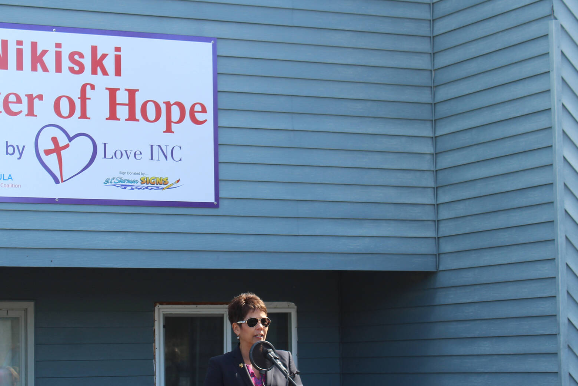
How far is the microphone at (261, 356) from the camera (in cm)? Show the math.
Edge pixels: (261, 340), (261, 371)
Physical size across the view ≈ 11.7 cm
Size in the image = 371 − 340 = 31 px
Focal length ≈ 1600 px
Distance = focal length × physical size / size in the image = 1600 × 11.7 / 31 = 603.9 cm
